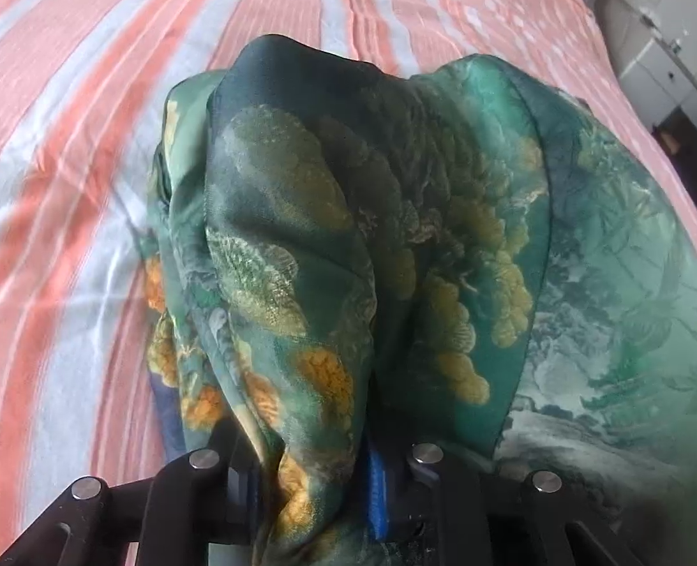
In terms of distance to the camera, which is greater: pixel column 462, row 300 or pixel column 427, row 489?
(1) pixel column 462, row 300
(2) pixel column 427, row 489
1
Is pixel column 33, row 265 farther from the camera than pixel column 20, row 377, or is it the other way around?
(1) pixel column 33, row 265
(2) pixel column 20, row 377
1
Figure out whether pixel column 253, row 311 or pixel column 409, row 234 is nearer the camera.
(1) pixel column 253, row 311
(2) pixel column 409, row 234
1
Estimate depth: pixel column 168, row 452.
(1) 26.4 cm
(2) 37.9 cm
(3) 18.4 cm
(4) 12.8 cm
4
